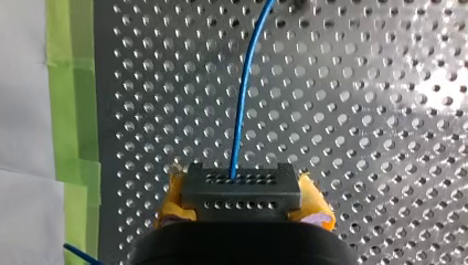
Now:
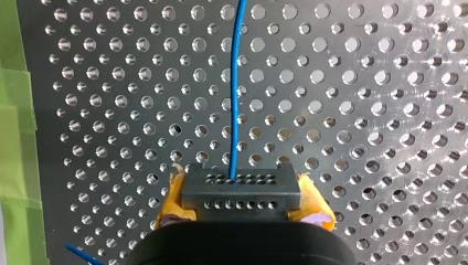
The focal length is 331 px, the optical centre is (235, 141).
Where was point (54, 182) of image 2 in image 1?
[110, 244]
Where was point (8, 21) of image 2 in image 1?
[88, 127]
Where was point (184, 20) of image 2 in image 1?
[219, 137]
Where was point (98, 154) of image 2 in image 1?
[146, 225]
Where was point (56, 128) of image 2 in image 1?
[116, 204]
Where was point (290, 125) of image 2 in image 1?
hidden
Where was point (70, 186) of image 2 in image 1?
[121, 247]
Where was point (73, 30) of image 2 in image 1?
[137, 137]
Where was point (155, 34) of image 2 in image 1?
[197, 145]
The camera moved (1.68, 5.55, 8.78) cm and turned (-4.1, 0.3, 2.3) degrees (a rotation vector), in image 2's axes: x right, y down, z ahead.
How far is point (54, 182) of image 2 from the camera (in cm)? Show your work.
In image 1: (110, 244)
Lens distortion: small
With the camera's turn undone = (110, 244) rotated by (4.1, -0.3, -2.3) degrees = (114, 224)
Parallax in x = 114 - 54 = 60 px
Pixels from centre = 114 - 235 = -121 px
Depth = (focal length * move right - pixels from centre * move ahead) / parallax = (331 * 1.68 - (-121) * 8.78) / 60 = (556.08 - (-1062.38)) / 60 = 1618.46 / 60 = 27.0 cm
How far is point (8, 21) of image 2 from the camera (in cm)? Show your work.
In image 1: (88, 127)
Lens distortion: small
With the camera's turn undone = (88, 127) rotated by (4.1, -0.3, -2.3) degrees = (84, 109)
Parallax in y = 109 - 21 = 88 px
Pixels from centre = 109 - 141 = -32 px
Depth = (focal length * move down - pixels from centre * move ahead) / parallax = (331 * 5.55 - (-32) * 8.78) / 88 = (1837.05 - (-280.96)) / 88 = 2118.01 / 88 = 24.1 cm
